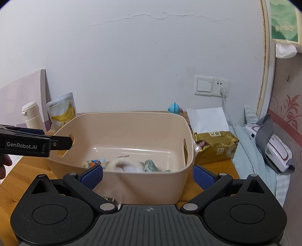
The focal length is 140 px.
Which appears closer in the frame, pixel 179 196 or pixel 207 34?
pixel 179 196

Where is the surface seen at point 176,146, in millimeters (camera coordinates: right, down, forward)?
(68, 33, 353)

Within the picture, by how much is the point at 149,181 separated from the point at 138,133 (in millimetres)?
200

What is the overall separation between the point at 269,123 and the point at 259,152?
16.0 centimetres

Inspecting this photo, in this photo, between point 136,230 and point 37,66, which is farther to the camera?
point 37,66

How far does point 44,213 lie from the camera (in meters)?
0.041

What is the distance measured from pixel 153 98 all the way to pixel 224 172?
0.440 metres

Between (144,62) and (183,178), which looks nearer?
(183,178)

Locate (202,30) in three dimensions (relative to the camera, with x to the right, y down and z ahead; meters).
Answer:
(0.221, -0.431, 0.448)

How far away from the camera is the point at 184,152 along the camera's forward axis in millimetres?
297

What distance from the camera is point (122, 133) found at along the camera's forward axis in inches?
14.95

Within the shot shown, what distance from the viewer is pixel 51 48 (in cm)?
49.2

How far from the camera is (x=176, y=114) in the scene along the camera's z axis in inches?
13.02

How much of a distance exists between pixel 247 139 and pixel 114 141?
16.86 inches

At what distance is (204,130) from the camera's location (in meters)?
0.357

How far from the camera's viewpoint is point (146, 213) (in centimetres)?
5.3

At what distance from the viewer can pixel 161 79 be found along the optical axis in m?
0.580
